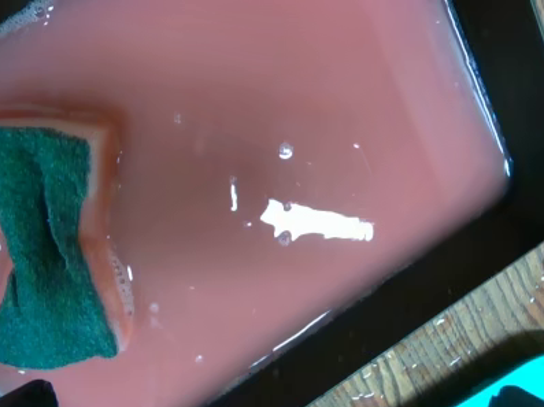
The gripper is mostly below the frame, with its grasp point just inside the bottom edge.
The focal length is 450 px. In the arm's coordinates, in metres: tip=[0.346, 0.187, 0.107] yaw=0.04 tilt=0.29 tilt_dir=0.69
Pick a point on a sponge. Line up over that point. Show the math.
Sponge: pixel (21, 165)
Going straight down, the gripper lands at: (215, 256)
Error right in the picture ≈ -0.065 m
Error up in the picture ≈ 0.044 m
Picture right, in the arm's axes = (cos(yaw), sin(yaw)) = (cos(0.04), sin(0.04)) = (0.999, 0.040)
Picture up, in the arm's axes = (-sin(yaw), cos(yaw)) = (-0.040, 0.999)
Move = error right × picture right + error up × picture up = -0.065 × (0.999, 0.040) + 0.044 × (-0.040, 0.999) = (-0.067, 0.041) m
New position = tip + move = (0.346, 0.187) + (-0.067, 0.041) = (0.279, 0.228) m
Length of the move = √((-0.067)² + 0.041²) = 0.079 m
Already lined up (within 0.02 m)? 0.079 ≥ 0.02, so no
